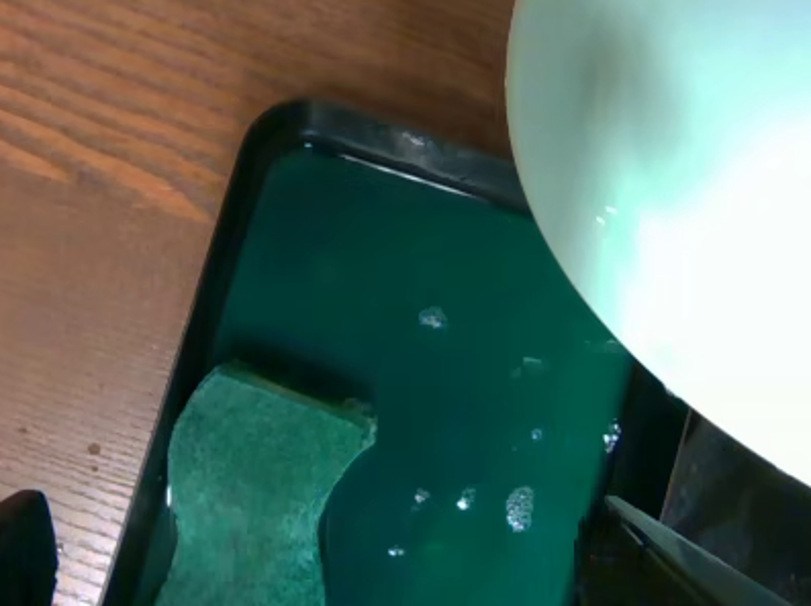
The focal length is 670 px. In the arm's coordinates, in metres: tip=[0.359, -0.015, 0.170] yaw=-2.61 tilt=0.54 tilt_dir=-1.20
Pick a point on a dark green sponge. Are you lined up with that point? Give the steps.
Dark green sponge: at (264, 447)
Going straight down, the gripper lands at: (274, 419)
Error right in the image ≈ -0.003 m
Error up in the image ≈ -0.011 m
Image right, in the arm's axes = (cos(yaw), sin(yaw)) = (cos(-2.61), sin(-2.61)) = (-0.862, -0.507)
Image up, in the arm's axes = (-sin(yaw), cos(yaw)) = (0.507, -0.862)
Move = error right · image right + error up · image up = -0.003 · (-0.862, -0.507) + (-0.011) · (0.507, -0.862) = (-0.003, 0.011) m
Goal = tip + move = (0.359, -0.015) + (-0.003, 0.011) = (0.356, -0.004) m
Distance to move = √((-0.003)² + 0.011²) = 0.011 m
Lined up (within 0.02 m)? 0.011 < 0.02, so yes
